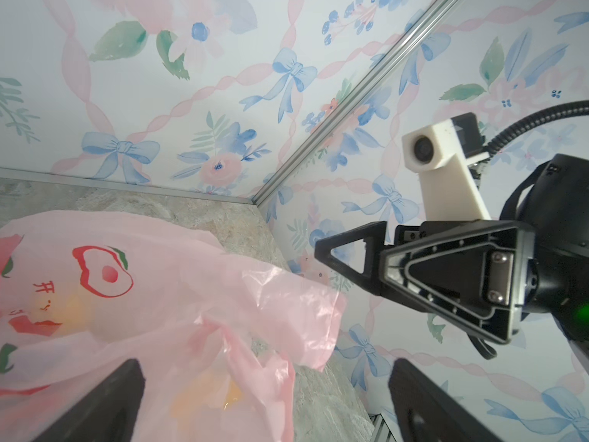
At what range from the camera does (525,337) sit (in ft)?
1.977

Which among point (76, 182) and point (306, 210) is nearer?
point (76, 182)

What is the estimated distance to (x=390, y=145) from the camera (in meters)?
0.752

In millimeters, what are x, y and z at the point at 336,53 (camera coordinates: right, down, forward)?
(97, -374, 634)

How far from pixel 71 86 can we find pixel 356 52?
0.612 m

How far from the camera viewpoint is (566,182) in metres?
0.216

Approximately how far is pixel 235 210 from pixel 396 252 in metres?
0.672

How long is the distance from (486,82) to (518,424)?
715 millimetres

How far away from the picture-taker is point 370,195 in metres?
0.775

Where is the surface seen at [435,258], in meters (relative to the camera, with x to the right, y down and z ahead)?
(0.099, 0.025, 0.194)

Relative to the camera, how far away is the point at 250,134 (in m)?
0.681

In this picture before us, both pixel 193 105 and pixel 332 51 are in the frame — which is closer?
pixel 193 105

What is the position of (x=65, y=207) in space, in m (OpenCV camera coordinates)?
(-0.400, -0.022, 0.411)

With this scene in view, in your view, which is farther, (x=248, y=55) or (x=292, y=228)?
(x=292, y=228)

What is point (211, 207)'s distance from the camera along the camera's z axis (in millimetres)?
719

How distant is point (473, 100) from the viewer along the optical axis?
65.9 centimetres

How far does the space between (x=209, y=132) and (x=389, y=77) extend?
20.53 inches

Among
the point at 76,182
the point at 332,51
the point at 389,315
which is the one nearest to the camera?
the point at 76,182

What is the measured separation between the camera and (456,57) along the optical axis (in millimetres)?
677

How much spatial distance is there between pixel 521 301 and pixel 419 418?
143 millimetres

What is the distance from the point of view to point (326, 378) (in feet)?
2.198

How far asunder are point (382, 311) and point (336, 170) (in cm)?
41.0

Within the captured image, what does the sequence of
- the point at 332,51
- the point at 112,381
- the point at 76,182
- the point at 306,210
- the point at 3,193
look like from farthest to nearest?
1. the point at 306,210
2. the point at 332,51
3. the point at 76,182
4. the point at 3,193
5. the point at 112,381
